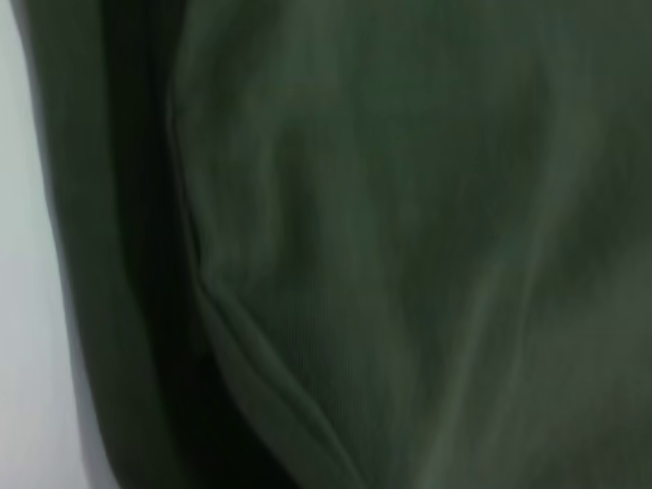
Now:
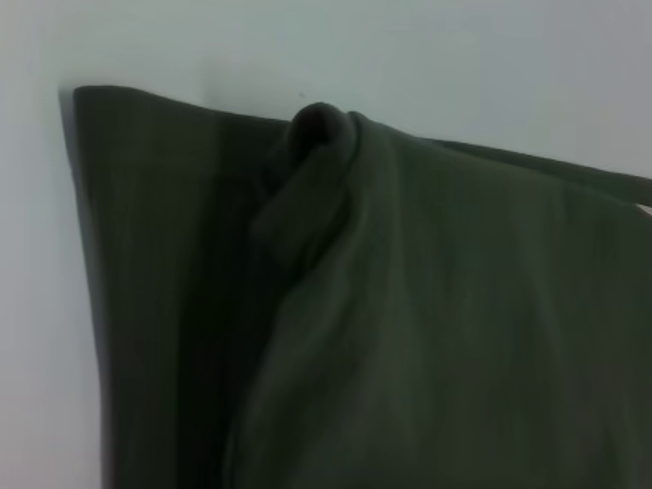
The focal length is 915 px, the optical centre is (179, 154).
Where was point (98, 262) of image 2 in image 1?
out of view
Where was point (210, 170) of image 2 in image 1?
out of view
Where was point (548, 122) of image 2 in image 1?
out of view
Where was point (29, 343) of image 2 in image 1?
out of view
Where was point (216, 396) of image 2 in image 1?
[142, 54]
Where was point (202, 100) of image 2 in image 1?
out of view
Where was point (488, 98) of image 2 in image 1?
out of view
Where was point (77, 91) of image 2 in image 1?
out of view
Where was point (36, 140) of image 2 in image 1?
out of view
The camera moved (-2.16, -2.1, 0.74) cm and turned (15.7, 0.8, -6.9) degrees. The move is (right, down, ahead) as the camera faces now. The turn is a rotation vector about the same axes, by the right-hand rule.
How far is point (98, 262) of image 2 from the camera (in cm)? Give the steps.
Same point in image 1: out of view, so can't triangulate
Estimated depth ≈ 21.2 cm
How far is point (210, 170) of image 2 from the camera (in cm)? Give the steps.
Same point in image 1: out of view, so can't triangulate
Estimated depth ≈ 23.5 cm
